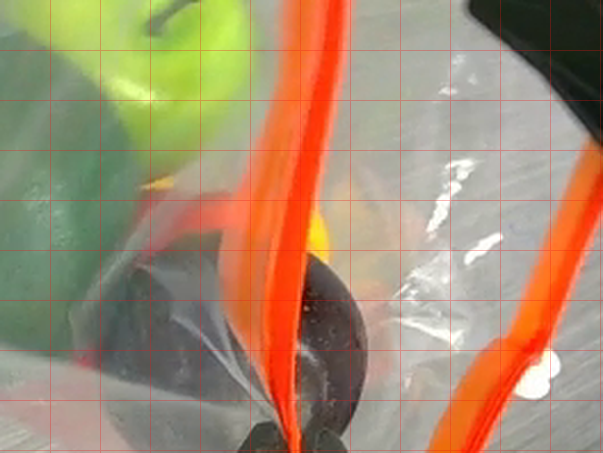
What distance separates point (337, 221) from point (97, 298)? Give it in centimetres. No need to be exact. 14
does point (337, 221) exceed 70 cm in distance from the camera No.
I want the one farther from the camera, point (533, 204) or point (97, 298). point (533, 204)
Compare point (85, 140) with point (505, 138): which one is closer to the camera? point (85, 140)
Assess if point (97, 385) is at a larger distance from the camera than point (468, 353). No.
